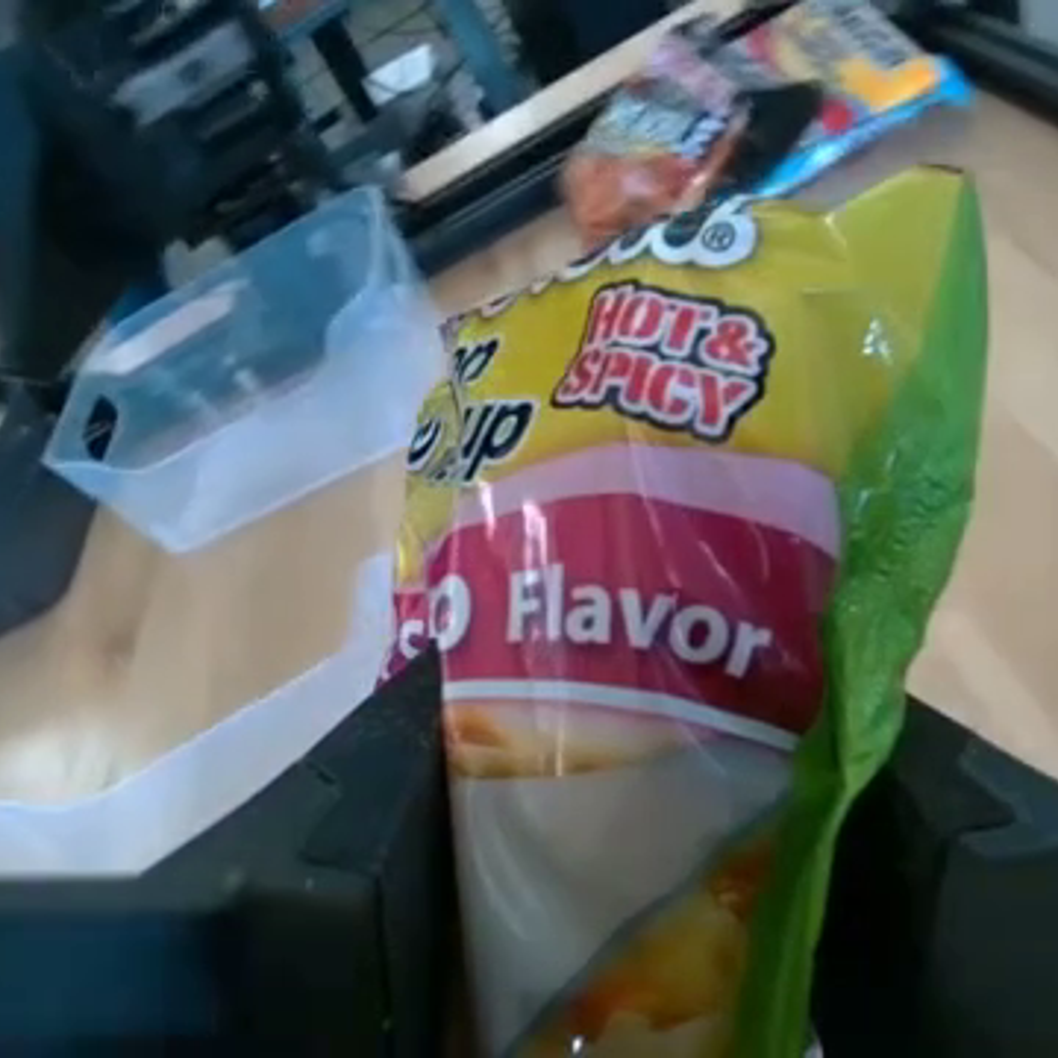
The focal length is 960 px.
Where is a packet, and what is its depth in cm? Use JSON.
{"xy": [692, 451], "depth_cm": 7.5}
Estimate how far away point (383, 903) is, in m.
0.06
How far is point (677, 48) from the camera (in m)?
0.48
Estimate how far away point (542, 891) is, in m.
0.07
